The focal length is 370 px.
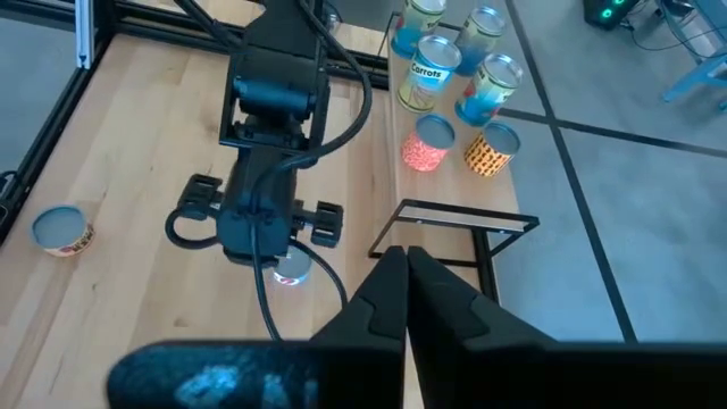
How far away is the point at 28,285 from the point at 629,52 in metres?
3.995

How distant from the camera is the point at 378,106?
80.5 cm

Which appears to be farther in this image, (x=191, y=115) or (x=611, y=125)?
(x=611, y=125)

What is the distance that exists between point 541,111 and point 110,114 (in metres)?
2.380

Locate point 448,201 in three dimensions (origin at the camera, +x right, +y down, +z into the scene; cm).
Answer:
(12.5, 0.0, 53.0)

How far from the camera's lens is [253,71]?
11.10 inches

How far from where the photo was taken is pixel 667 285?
1891 mm

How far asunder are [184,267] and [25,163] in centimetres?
29.1

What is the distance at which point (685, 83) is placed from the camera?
8.843ft

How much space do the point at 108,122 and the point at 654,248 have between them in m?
2.501

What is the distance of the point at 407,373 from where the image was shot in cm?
53.9

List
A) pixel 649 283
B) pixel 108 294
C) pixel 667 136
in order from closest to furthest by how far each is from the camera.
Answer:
pixel 108 294 → pixel 649 283 → pixel 667 136

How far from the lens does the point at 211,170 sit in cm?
62.4

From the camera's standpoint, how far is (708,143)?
265.3cm

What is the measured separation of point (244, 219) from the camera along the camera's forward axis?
29.2 cm

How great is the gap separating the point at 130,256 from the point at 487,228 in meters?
0.517

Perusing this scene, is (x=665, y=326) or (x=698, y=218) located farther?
(x=698, y=218)

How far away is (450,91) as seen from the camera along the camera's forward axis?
0.653 m

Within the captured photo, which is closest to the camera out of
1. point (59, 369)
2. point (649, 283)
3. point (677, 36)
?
point (59, 369)

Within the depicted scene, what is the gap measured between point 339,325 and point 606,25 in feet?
13.850

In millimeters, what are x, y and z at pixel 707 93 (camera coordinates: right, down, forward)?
(2885, -901, 3031)

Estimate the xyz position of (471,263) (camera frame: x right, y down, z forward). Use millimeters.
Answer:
(199, 111, 663)

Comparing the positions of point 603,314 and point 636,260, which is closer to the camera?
point 603,314
